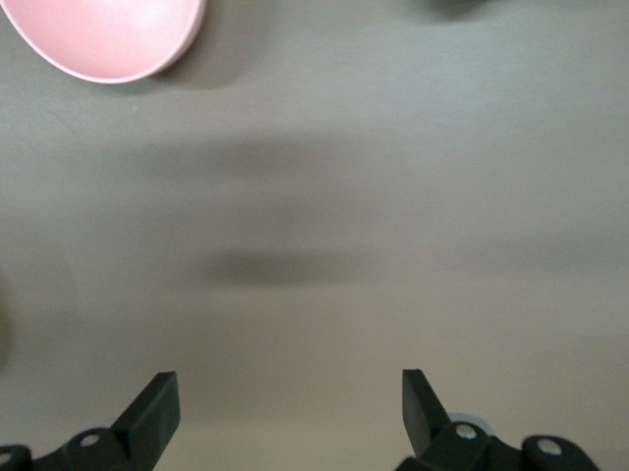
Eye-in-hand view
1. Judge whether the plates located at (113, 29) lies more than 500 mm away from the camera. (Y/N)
N
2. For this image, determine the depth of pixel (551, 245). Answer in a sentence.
Measured from the camera, pixel (551, 245) is 318 mm away.
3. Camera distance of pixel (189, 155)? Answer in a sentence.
Pixel (189, 155) lies at roughly 317 mm from the camera.
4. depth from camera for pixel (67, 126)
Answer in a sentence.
Pixel (67, 126) has a depth from the camera of 316 mm.
